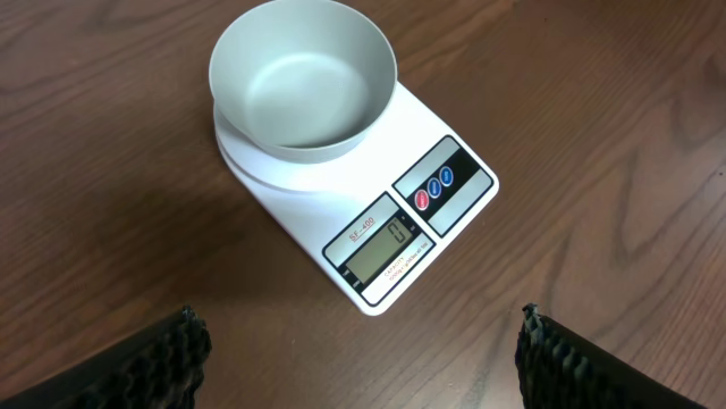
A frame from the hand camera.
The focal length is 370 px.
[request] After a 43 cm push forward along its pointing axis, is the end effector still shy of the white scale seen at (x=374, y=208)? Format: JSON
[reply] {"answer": false}
